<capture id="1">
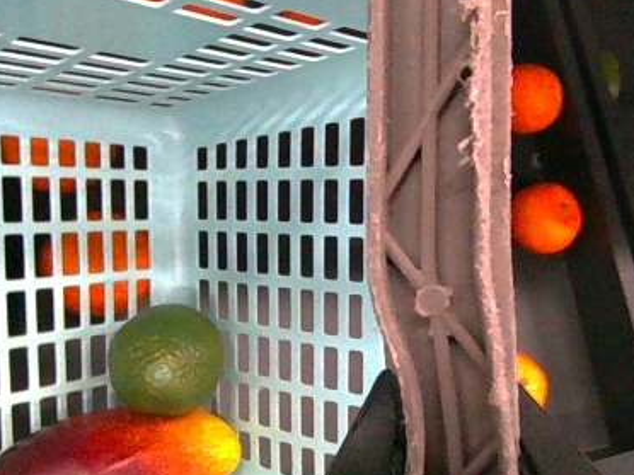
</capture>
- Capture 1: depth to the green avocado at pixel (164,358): 326 millimetres
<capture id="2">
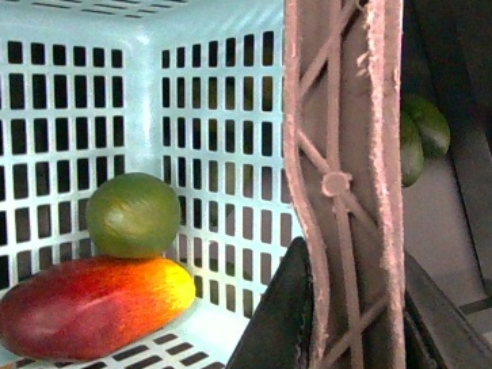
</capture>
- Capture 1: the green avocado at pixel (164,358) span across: 55 millimetres
